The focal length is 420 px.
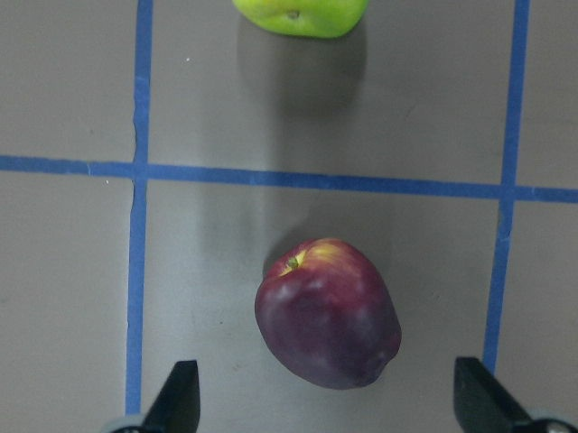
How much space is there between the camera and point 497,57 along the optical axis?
26.4cm

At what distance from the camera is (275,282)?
0.23 m

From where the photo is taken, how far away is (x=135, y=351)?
271mm

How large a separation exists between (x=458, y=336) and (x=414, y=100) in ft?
0.52

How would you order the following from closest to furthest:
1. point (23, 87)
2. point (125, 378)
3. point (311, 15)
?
1. point (311, 15)
2. point (23, 87)
3. point (125, 378)

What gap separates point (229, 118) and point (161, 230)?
82 mm

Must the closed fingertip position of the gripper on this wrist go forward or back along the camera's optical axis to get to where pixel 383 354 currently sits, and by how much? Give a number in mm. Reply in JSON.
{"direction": "forward", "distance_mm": 66}

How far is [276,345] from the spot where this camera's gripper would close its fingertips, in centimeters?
6.9

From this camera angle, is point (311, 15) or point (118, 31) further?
point (118, 31)

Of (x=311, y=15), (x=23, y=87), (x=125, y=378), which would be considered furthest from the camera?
(x=125, y=378)

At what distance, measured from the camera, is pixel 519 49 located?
0.866ft

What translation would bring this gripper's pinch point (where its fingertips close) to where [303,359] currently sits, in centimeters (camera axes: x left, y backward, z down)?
(0.6, -6.1, 1.7)

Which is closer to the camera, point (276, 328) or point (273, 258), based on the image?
point (276, 328)

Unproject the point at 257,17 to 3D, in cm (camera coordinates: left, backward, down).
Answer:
(1.8, -22.7, -10.9)

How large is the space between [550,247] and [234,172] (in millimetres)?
215

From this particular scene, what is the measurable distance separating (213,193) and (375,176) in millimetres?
103

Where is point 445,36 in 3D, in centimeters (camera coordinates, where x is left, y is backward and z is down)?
(-9.6, -26.1, -11.3)

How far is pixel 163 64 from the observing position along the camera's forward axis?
25.3cm

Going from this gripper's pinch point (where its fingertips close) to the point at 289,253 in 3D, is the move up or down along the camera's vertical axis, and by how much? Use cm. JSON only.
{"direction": "up", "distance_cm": 3.6}

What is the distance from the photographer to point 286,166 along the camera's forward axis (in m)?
0.26

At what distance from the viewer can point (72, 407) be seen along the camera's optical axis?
0.893ft

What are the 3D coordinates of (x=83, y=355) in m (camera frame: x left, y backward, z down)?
(0.134, -0.269, 0.089)

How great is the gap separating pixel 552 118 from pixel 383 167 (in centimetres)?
11.5

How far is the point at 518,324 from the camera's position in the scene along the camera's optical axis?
284 millimetres

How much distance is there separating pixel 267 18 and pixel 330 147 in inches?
3.26

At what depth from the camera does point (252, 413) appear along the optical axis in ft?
0.92

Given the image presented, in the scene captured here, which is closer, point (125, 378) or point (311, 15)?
point (311, 15)
